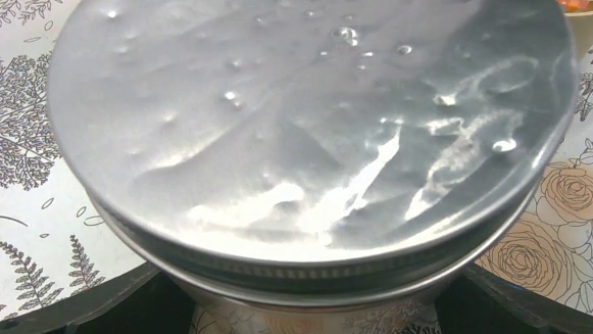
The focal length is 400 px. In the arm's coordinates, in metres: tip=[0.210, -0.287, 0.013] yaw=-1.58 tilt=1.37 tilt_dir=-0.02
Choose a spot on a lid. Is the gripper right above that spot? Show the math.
Lid: pixel (307, 111)
Going straight down, the gripper lands at: (314, 255)
Gap right in the image: about -0.003 m
Gap up in the image: about -0.014 m (as if seen from straight overhead; perspective puts the point's pixel above the landing spot)
Image right, in the arm's axes = (cos(yaw), sin(yaw)) = (cos(-1.58), sin(-1.58)) = (-0.009, -1.000)
Image up, in the arm's axes = (-sin(yaw), cos(yaw)) = (1.000, -0.009)
Move = gap right * image right + gap up * image up = -0.003 * (-0.009, -1.000) + (-0.014) * (1.000, -0.009) = (-0.014, 0.003) m
Target = tip + move = (0.210, -0.287) + (-0.014, 0.003) = (0.196, -0.284) m
Length of the move = sqrt((-0.014)^2 + 0.003^2) = 0.014 m
Lined up (within 0.02 m)? 0.014 < 0.02, so yes
